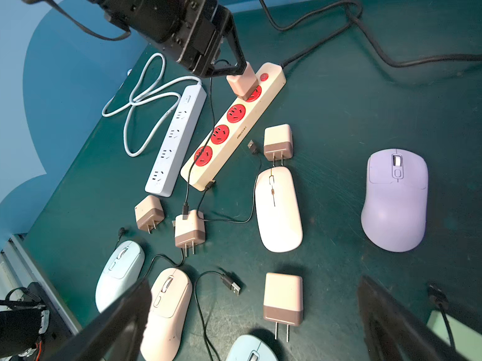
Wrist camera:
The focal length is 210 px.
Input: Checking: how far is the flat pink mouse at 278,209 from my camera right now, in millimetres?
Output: 278 millimetres
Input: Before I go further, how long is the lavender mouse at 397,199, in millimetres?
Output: 113 millimetres
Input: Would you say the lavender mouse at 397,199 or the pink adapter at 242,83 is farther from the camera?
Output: the pink adapter
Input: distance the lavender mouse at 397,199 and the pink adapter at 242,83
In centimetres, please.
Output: 26.7 centimetres
